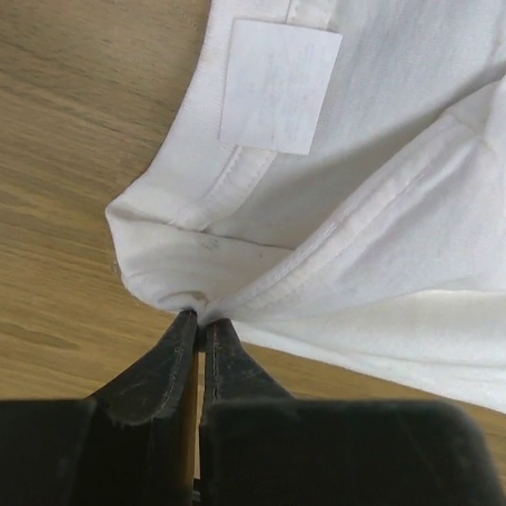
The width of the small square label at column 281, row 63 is 3 cm.
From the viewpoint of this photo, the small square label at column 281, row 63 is 11 cm away.
